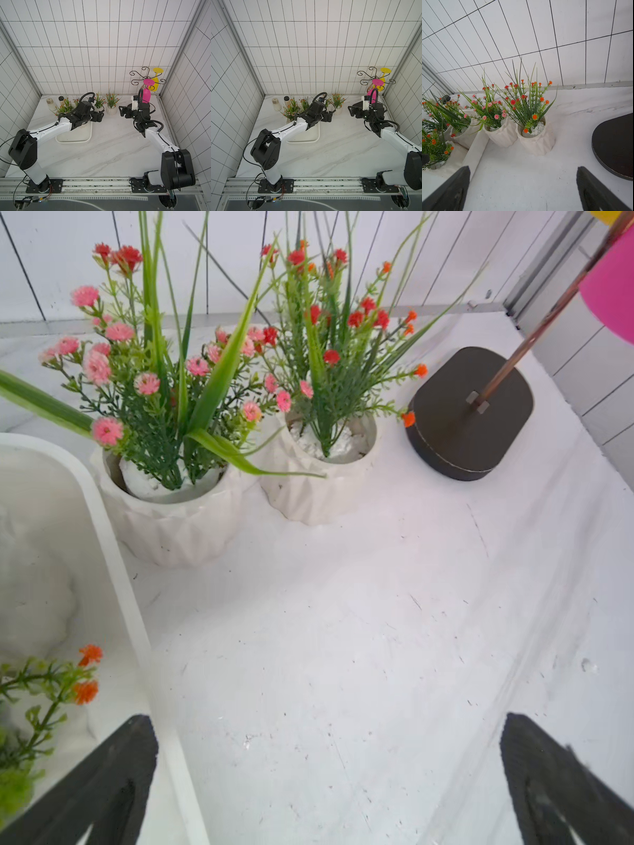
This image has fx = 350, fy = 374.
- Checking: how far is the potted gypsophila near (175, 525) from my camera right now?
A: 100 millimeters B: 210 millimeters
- B: 210 millimeters
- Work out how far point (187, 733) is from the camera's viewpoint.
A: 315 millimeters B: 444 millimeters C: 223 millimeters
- C: 223 millimeters
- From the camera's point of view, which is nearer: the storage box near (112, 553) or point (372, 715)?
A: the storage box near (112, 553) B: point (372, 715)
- A: the storage box near (112, 553)
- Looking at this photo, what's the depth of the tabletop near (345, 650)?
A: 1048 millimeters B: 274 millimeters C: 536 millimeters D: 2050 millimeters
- B: 274 millimeters
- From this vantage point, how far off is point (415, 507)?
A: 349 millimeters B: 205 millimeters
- A: 349 millimeters
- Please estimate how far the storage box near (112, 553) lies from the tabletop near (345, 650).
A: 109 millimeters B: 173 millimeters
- B: 173 millimeters
